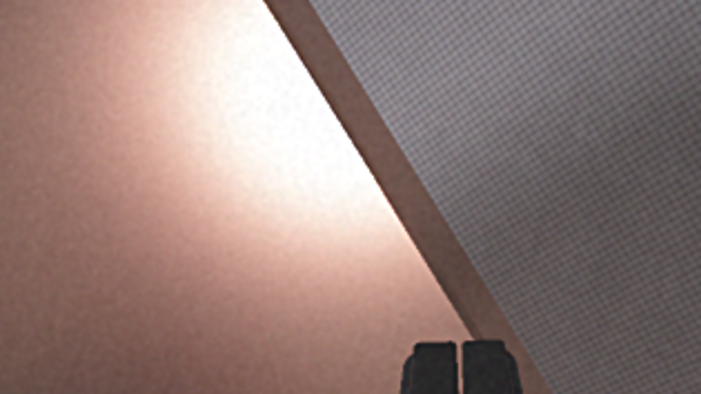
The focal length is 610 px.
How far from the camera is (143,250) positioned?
0.655ft

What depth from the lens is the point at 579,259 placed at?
40.70 inches

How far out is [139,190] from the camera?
7.77 inches

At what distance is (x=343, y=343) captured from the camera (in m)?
0.173

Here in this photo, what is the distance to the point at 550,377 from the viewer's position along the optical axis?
1074 mm

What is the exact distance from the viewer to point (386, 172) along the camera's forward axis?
6.64 inches

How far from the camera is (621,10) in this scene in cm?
97.5

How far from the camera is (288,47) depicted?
171mm

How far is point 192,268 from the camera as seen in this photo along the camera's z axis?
19.3 cm

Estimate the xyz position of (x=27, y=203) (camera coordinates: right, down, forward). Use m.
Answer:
(-0.101, 0.004, 0.217)
